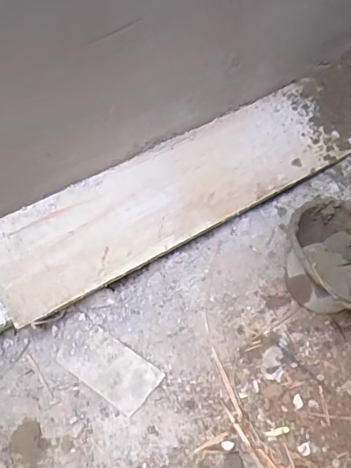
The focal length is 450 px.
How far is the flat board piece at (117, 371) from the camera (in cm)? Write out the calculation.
Opposite edges: (68, 334), (147, 397)
Real span ≈ 27.8 cm
Span in the image = sqrt((147 - 68)^2 + (397 - 334)^2) = 101 px
Distance from the camera = focal length * real span / span in the image = 450 * 27.8 / 101 = 123.9 cm
